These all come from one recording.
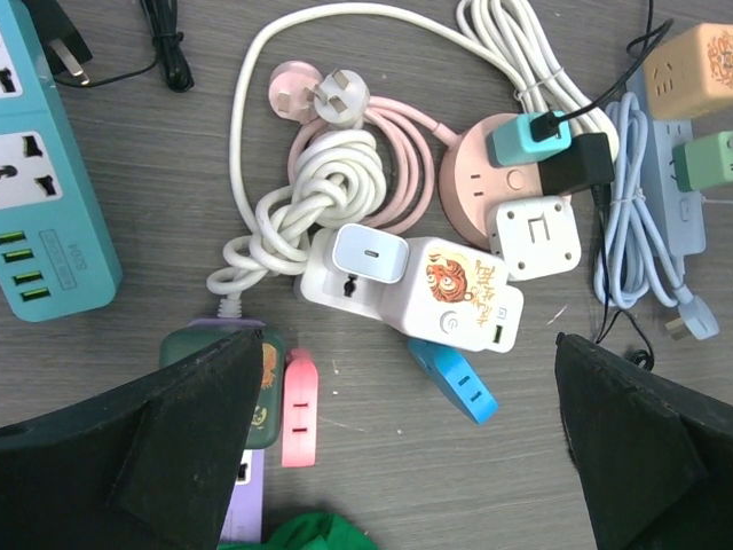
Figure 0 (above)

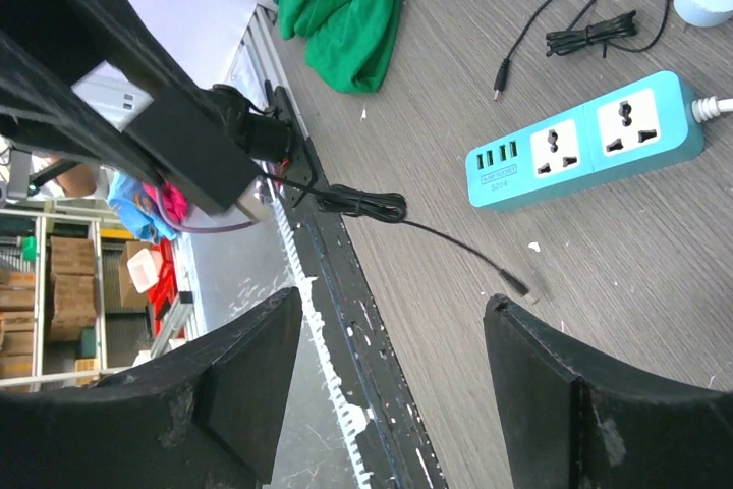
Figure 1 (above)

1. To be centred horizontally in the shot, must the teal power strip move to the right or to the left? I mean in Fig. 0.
right
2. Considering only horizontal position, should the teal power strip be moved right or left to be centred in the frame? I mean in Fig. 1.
left
